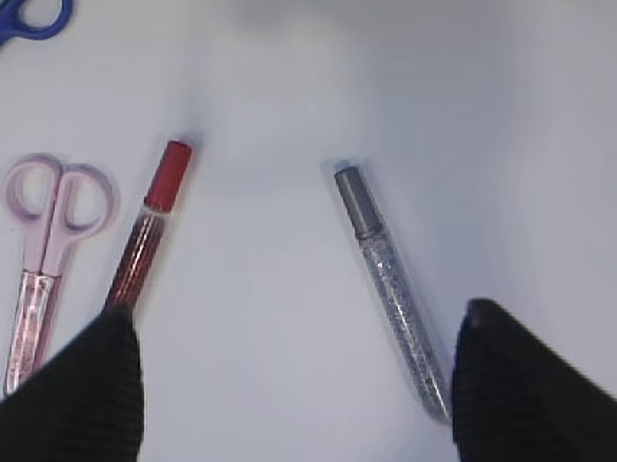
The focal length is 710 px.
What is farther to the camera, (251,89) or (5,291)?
(5,291)

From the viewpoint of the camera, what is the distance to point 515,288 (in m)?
0.34

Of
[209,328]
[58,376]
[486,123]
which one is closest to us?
[58,376]

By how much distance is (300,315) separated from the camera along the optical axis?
0.35 m

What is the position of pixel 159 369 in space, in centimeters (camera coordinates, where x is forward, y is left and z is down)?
(35.7, 7.4, 6.8)

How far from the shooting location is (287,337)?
0.35 metres

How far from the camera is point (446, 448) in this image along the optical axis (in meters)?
0.35

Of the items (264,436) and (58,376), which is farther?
(264,436)

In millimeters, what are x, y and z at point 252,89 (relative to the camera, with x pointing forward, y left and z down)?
(328, 26, -66)

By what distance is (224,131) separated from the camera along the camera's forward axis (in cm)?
33.3

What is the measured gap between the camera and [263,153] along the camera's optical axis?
13.13 inches

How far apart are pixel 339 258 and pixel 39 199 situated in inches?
5.87

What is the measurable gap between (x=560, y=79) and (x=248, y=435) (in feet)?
0.74

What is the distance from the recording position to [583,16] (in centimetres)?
31.1

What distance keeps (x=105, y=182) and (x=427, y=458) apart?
0.673 feet

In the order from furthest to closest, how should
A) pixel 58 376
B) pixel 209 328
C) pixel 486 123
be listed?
pixel 209 328, pixel 486 123, pixel 58 376

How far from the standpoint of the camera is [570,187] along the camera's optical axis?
0.33 meters

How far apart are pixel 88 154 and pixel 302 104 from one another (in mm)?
107

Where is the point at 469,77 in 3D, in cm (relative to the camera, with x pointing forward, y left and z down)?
(32.0, -7.3, -7.0)

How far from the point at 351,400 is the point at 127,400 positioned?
0.830 feet

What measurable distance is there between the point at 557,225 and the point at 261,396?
16.3 centimetres

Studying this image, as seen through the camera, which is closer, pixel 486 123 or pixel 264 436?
pixel 486 123

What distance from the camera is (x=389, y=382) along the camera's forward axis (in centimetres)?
34.9
